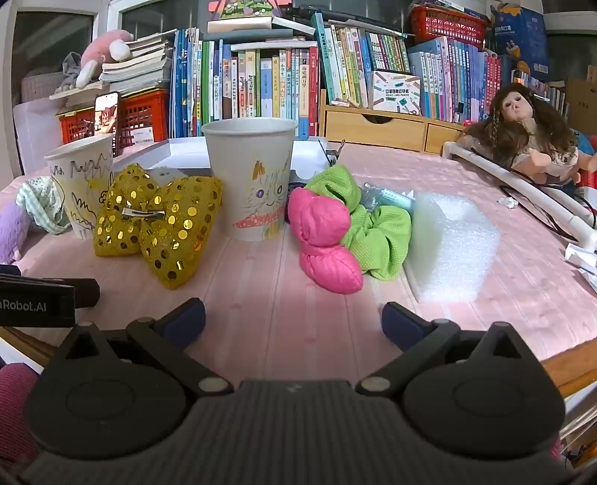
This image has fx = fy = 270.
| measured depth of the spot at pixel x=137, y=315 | 0.144 meters |
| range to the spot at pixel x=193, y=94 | 0.565 meters |
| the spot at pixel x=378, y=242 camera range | 0.169 meters |
